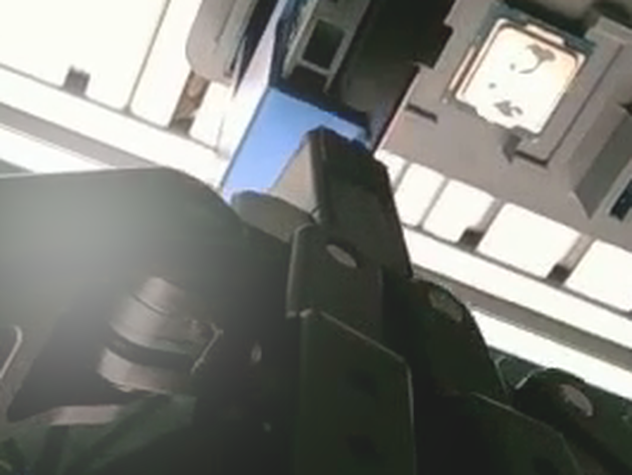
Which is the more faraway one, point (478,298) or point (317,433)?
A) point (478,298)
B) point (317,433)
A

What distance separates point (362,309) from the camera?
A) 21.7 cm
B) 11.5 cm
B

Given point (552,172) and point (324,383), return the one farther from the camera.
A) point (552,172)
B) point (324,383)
A

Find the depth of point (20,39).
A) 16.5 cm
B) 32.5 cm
B

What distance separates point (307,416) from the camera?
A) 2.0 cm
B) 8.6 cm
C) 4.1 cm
B

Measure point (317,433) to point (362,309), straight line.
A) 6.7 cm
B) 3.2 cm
B

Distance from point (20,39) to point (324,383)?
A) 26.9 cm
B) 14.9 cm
A

